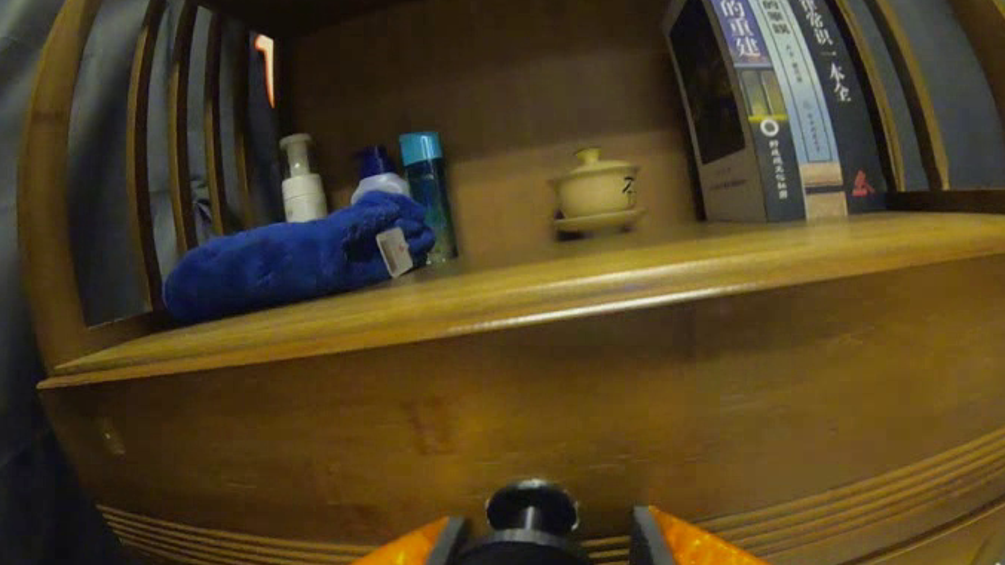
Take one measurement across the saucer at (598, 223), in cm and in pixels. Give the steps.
Actual size ≈ 7.7 cm
Edge pixels: (556, 228), (641, 216)
Size in the image = √((641 - 556)² + (228 - 216)²) = 86 px
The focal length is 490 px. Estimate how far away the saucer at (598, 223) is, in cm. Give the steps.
Depth = focal length · actual size / size in the image = 490 · 7.7 / 86 = 43.9 cm
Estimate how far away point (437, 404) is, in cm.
14.9
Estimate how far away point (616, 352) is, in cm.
14.4
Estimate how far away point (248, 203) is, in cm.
40.3
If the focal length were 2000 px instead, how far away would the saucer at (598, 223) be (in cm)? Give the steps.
Depth = focal length · actual size / size in the image = 2000 · 7.7 / 86 = 179.1 cm
